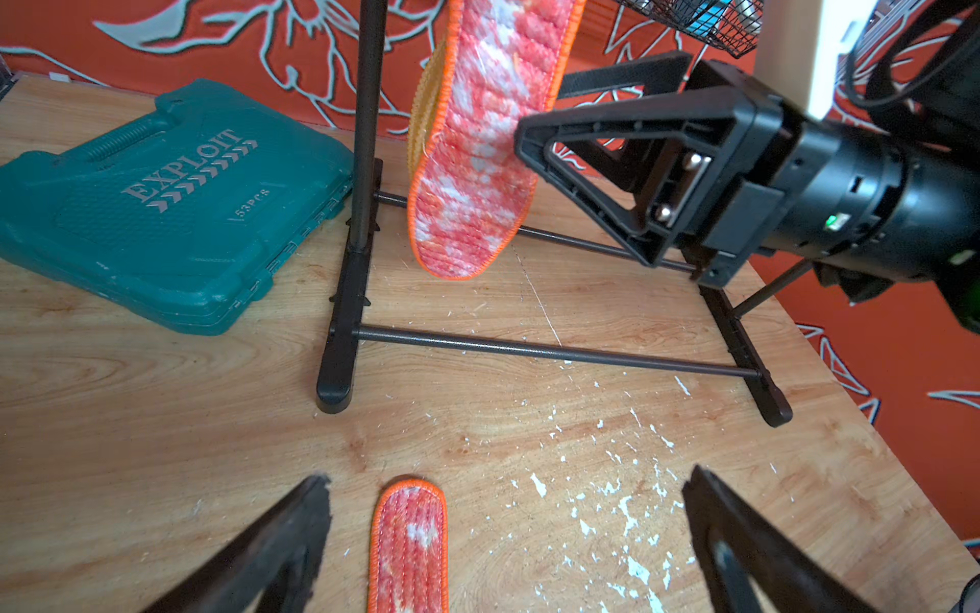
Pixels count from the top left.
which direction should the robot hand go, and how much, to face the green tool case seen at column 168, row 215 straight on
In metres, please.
left 0.267 / up 0.017
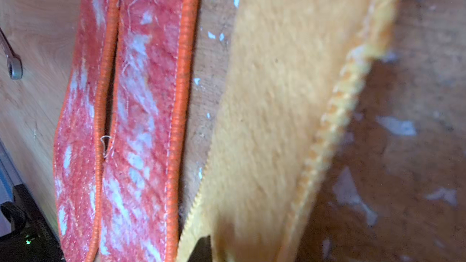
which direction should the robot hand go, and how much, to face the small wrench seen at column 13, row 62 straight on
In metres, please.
left 0.254 / up 0.005
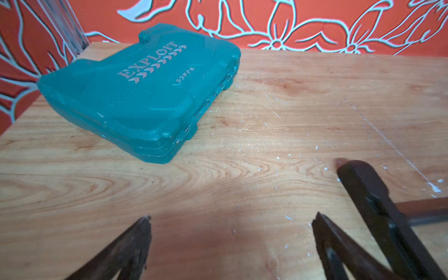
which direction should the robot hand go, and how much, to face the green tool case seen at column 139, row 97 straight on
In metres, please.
left 0.102 / up 0.042
